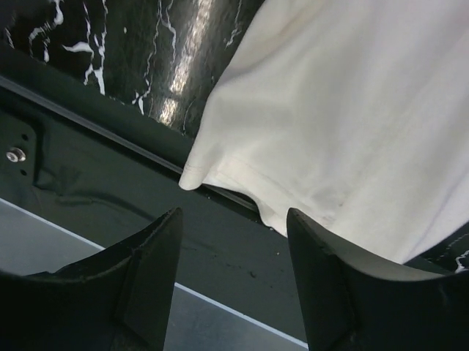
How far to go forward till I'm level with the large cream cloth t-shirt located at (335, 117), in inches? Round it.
About 3 inches, forward only.
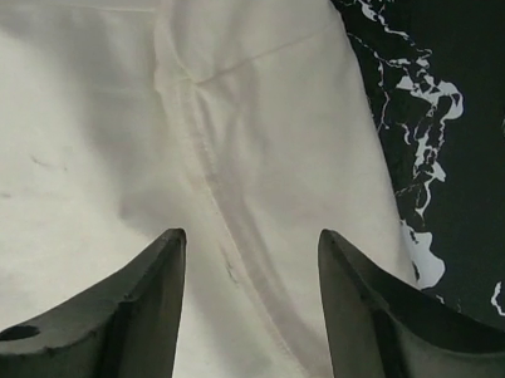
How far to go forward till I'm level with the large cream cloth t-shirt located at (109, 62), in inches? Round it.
About 3 inches, forward only.
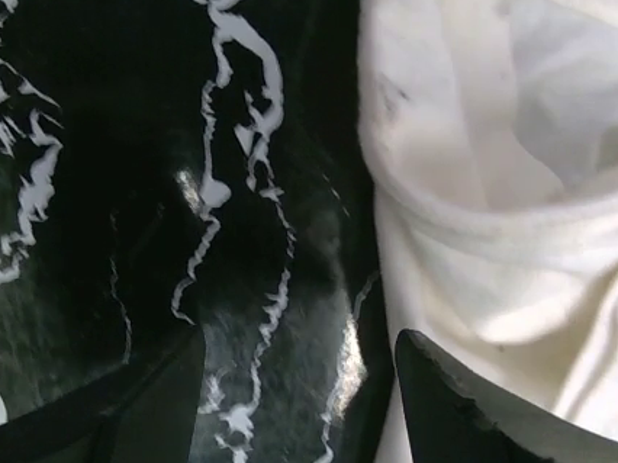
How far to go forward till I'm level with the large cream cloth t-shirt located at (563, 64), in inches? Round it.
About 3 inches, forward only.
